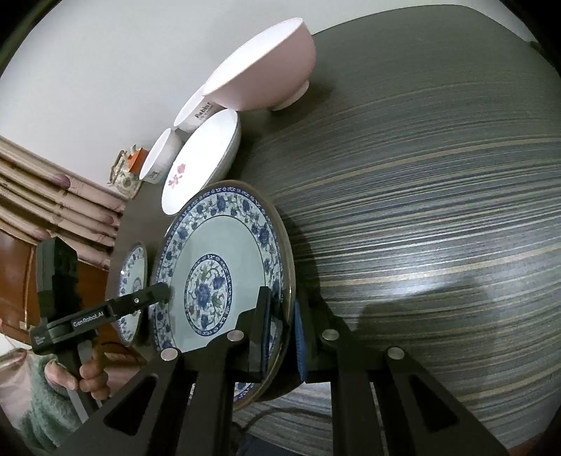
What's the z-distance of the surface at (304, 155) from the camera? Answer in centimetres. Roughly 18 centimetres.
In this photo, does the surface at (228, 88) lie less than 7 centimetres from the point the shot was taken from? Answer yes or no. No.
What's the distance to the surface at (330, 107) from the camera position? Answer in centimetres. The surface at (330, 107) sits about 19 centimetres away.
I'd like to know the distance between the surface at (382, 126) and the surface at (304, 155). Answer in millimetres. They're about 76 millimetres apart.
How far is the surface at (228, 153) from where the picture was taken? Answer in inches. The surface at (228, 153) sits about 8 inches away.
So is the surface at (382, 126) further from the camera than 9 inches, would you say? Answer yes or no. No.
